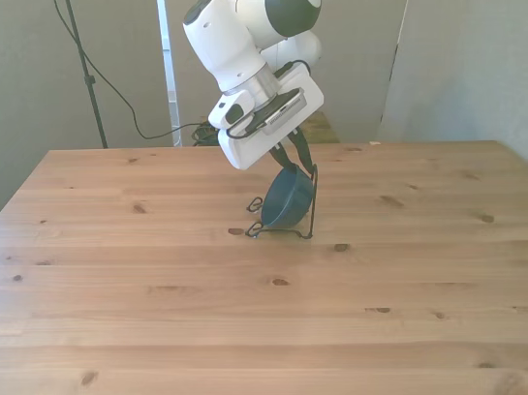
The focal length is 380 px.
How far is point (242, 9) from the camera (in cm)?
60.1
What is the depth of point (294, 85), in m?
0.637
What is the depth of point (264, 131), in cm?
63.6
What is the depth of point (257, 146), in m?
0.638
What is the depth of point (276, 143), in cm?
65.7
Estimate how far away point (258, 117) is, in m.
0.630
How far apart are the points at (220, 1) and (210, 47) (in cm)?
6.7
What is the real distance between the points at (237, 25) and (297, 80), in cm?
14.2
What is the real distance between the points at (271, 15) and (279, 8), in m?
0.019
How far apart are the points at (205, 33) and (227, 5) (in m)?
0.054
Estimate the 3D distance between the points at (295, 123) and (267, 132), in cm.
5.3
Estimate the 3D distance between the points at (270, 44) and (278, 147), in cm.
17.3
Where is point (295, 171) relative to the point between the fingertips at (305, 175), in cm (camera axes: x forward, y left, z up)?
-2.2, 2.4, 0.7
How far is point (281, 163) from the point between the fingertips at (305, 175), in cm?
6.3
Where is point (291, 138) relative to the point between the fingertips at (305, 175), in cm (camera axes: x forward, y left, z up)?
-3.2, 3.3, 6.5
